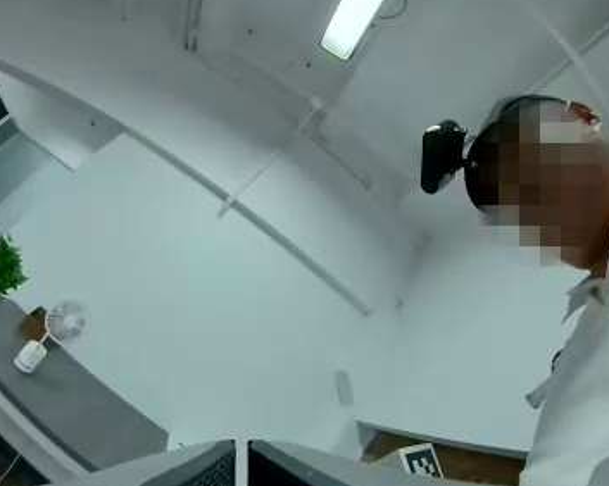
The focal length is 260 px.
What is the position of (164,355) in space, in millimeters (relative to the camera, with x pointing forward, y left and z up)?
(1171, 742, -589)

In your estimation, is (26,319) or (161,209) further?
(161,209)

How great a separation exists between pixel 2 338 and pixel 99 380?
2.065 ft

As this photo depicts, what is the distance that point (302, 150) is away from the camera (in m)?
2.228

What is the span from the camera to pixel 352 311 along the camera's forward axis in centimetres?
181.5

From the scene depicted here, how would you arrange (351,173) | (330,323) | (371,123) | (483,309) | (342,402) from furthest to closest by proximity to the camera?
1. (351,173)
2. (371,123)
3. (330,323)
4. (342,402)
5. (483,309)

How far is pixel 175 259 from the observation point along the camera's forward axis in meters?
1.441

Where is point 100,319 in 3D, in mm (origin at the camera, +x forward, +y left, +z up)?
(1101, 1099, -372)

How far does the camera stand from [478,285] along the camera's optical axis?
1445 mm

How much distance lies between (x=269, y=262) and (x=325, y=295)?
1.428 feet

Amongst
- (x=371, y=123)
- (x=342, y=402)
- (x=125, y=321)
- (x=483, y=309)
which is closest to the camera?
(x=125, y=321)

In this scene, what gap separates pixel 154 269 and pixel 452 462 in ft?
5.977

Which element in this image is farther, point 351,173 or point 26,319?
point 351,173

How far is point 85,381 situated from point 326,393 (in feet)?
4.517

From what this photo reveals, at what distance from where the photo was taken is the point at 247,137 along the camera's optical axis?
206.8 centimetres

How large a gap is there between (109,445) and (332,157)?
241.5 cm

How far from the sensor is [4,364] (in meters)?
0.380

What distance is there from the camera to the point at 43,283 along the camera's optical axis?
103.2 centimetres

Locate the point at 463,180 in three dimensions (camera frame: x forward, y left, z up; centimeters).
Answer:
(190.6, -115.4, 49.2)

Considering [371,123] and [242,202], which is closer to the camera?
[242,202]

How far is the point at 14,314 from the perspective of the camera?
0.754m

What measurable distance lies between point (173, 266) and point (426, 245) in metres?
2.019

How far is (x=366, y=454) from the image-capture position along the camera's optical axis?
1222mm
